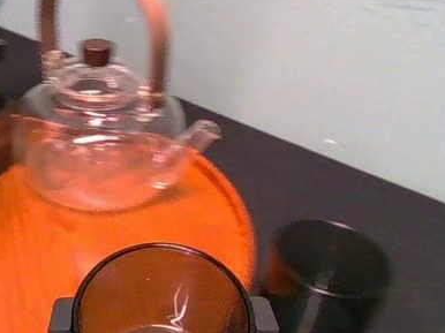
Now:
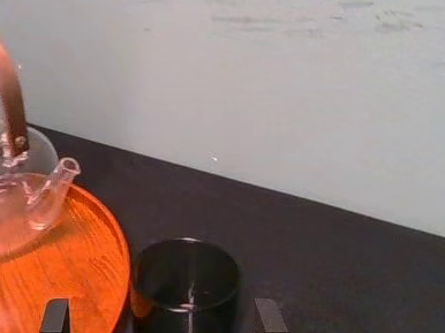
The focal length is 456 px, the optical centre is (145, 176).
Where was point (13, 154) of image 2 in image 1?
[149, 109]
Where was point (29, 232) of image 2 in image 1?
[147, 189]
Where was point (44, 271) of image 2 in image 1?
[158, 230]
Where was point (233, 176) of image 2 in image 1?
[347, 163]
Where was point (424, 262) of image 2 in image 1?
out of view
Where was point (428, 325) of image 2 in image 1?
out of view
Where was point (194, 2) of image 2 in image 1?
out of view
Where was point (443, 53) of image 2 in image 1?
out of view
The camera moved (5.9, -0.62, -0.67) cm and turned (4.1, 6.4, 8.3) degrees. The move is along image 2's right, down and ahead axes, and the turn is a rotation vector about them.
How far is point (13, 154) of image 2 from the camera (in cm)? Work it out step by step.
In image 1: (149, 109)
Lens distortion: small
With the camera's turn undone = (149, 109) rotated by (-4.1, -6.4, -8.3) degrees = (91, 145)
Shift in x = 91 - 13 = 78 px
Pixels from centre = 91 - 145 = -54 px
Depth = (focal length × move right - pixels from centre × move ahead) / shift = (456 × 5.9 - (-54) × (-0.67)) / 78 = (2690.4 - 36.18) / 78 = 2654.22 / 78 = 34.0 cm
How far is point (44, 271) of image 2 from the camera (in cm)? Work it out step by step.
In image 1: (158, 230)
Lens distortion: small
With the camera's turn undone = (158, 230) rotated by (-4.1, -6.4, -8.3) degrees = (117, 265)
Shift in x = 117 - 44 = 73 px
Pixels from centre = 117 - 145 = -28 px
Depth = (focal length × move right - pixels from centre × move ahead) / shift = (456 × 5.9 - (-28) × (-0.67)) / 73 = (2690.4 - 18.76) / 73 = 2671.64 / 73 = 36.6 cm
